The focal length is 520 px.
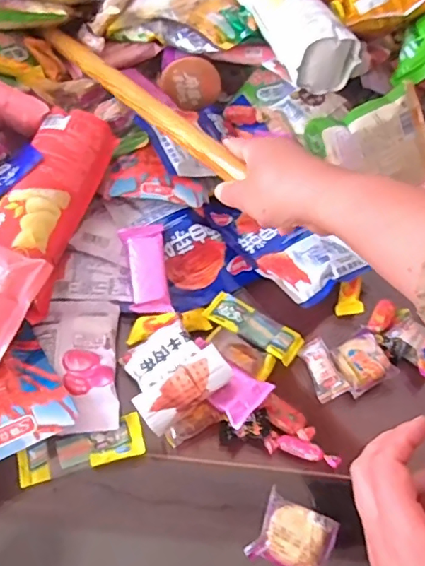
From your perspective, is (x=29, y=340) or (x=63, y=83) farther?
(x=63, y=83)

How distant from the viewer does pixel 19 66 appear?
0.613m

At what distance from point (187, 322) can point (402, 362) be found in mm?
207

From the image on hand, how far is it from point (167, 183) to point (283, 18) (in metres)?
0.216

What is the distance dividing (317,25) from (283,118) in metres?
0.119

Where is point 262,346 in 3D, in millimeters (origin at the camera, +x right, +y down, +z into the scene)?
(47, 60, 489)

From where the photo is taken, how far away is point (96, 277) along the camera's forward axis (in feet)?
1.688

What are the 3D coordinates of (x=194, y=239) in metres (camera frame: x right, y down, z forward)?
(-0.019, -0.045, 0.541)

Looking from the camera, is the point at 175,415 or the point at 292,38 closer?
the point at 175,415

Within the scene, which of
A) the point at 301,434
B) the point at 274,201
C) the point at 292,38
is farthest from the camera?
the point at 292,38

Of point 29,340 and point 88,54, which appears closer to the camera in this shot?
point 29,340

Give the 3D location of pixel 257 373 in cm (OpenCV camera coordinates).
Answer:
(4.1, 8.2, 47.0)

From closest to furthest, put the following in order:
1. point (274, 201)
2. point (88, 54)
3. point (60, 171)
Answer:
point (274, 201), point (60, 171), point (88, 54)

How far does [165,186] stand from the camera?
1.790 feet

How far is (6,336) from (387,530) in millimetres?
319

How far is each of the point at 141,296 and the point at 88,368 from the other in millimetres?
85

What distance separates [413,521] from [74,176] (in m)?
0.402

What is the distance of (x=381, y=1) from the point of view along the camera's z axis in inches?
23.37

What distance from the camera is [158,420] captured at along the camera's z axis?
406 mm

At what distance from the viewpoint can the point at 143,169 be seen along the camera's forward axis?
0.553 metres

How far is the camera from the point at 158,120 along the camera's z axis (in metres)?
0.527

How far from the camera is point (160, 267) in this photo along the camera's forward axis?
509 millimetres

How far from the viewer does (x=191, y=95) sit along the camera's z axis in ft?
2.163
